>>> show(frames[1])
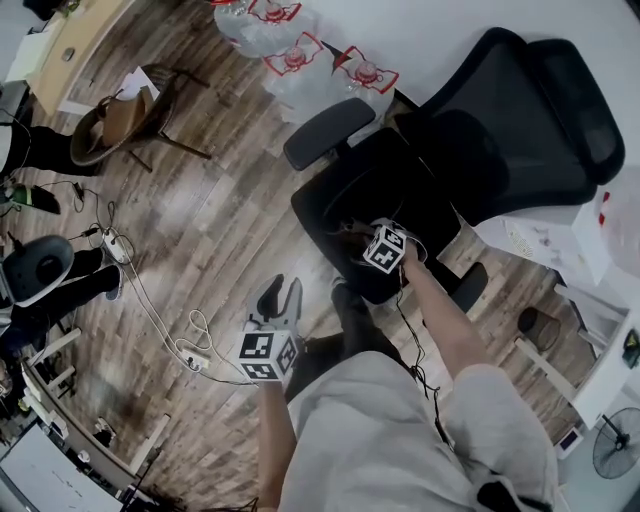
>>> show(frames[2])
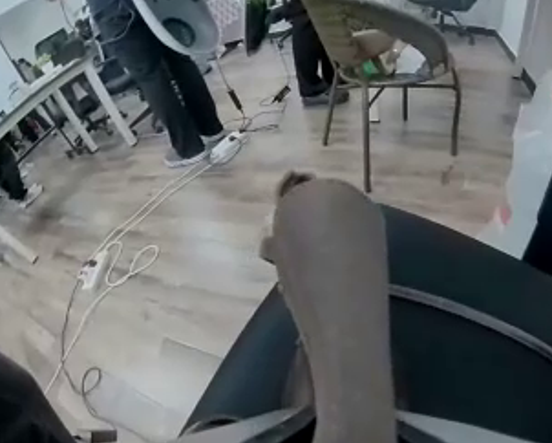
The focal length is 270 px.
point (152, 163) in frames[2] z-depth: 1808mm
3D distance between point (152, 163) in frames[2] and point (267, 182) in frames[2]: 953mm
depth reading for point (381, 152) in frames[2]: 1182mm
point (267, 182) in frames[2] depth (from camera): 1271mm
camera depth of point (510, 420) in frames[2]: 138mm
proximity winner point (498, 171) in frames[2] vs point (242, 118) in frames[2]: point (498, 171) in frames[2]
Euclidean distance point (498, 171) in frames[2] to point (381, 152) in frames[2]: 516mm
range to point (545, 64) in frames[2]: 1017mm
